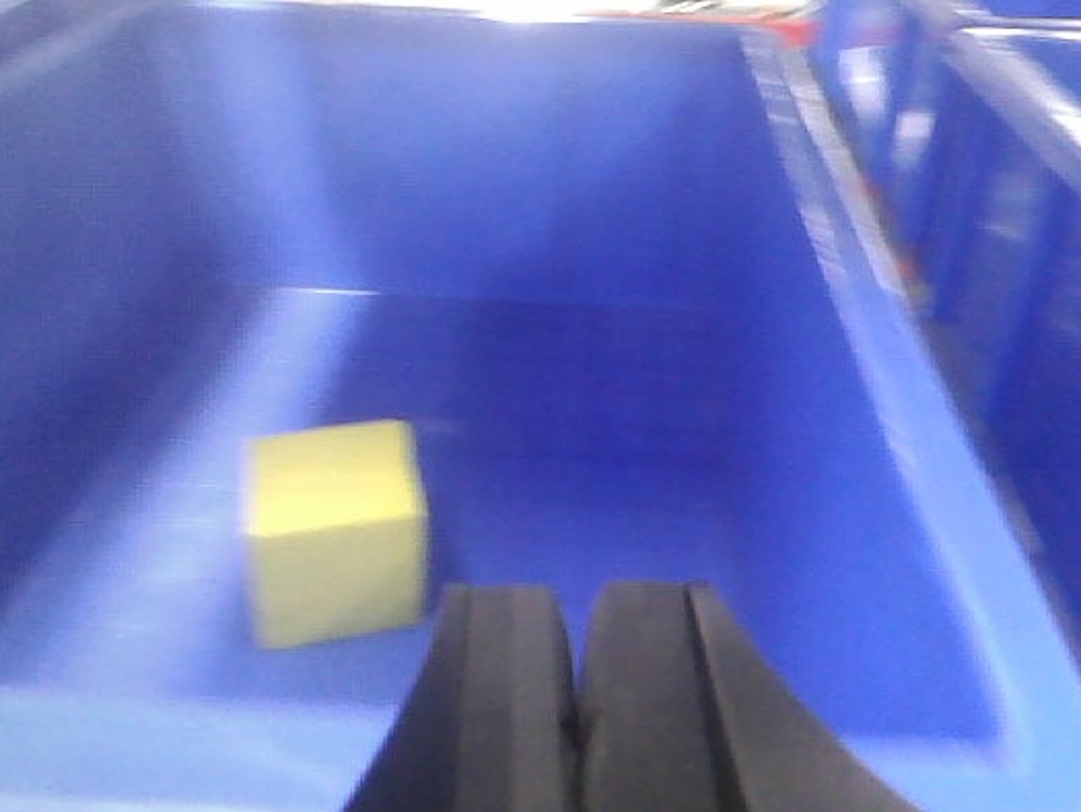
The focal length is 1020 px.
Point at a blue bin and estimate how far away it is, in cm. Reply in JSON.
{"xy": [215, 225], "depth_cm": 59.0}
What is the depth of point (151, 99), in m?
0.534
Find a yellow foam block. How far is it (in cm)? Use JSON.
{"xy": [338, 505], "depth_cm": 36.9}
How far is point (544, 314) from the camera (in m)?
0.591
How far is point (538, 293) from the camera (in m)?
0.604
